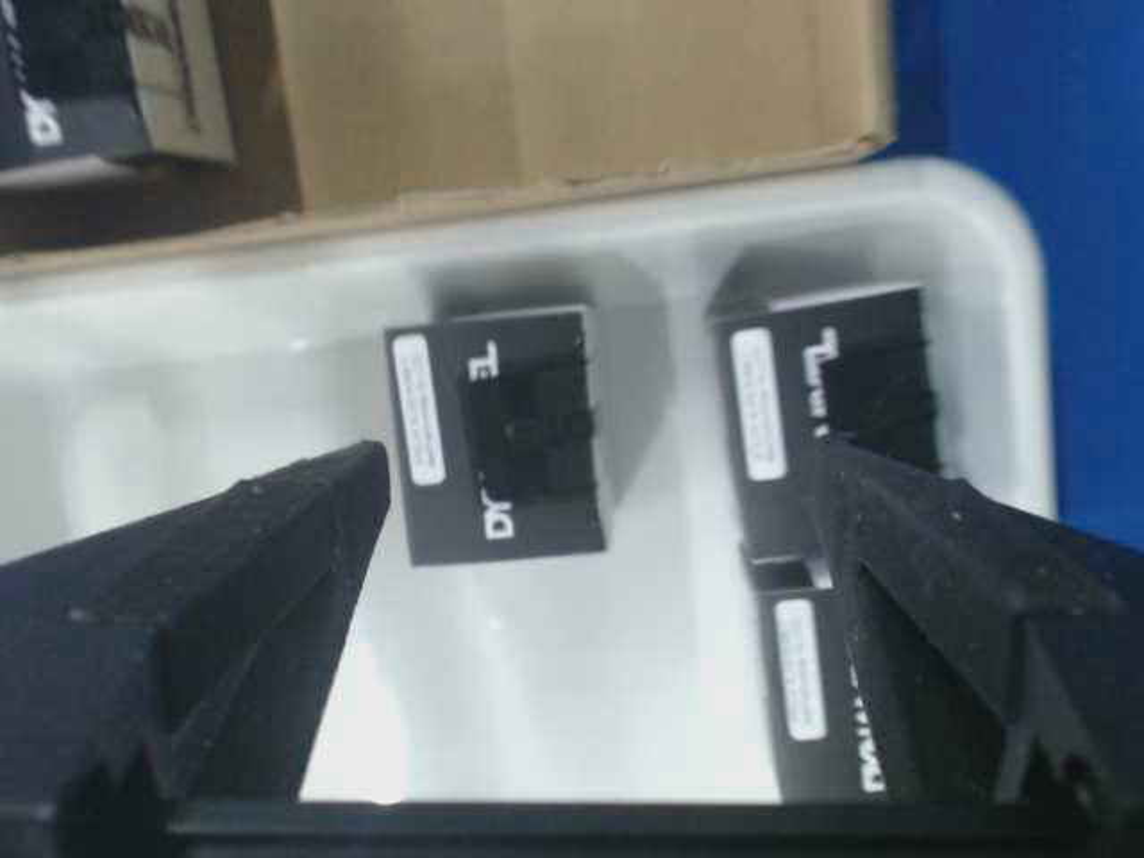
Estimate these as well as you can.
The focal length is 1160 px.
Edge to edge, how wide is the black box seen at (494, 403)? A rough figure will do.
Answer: The black box seen at (494, 403) is roughly 5 centimeters across.
